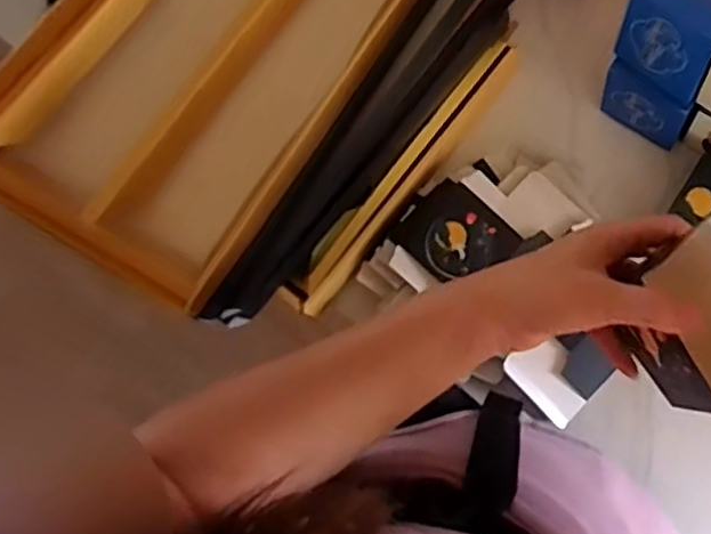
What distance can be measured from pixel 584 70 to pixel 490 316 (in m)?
0.433

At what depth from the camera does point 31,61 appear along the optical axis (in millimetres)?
630

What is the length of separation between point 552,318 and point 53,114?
0.455 m

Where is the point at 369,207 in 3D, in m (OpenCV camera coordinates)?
(0.019, -0.060, 0.713)

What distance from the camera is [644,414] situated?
0.635m

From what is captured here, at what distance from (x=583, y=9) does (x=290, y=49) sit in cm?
31.7

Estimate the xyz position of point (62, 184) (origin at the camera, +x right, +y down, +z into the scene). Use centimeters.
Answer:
(-22.5, -7.1, 66.1)

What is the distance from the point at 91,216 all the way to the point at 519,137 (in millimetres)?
388

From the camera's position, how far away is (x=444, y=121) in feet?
2.308

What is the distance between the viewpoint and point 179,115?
2.042ft

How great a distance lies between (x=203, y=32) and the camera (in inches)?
26.82

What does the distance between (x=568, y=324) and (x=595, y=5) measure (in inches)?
19.12

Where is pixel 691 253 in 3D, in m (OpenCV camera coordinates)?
(0.169, -0.006, 0.335)

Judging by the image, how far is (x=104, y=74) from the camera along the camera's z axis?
655 mm

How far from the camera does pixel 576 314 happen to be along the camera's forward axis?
14.81 inches

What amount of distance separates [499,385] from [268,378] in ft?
1.052

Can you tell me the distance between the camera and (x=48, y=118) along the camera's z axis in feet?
2.123

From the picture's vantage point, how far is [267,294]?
27.47 inches
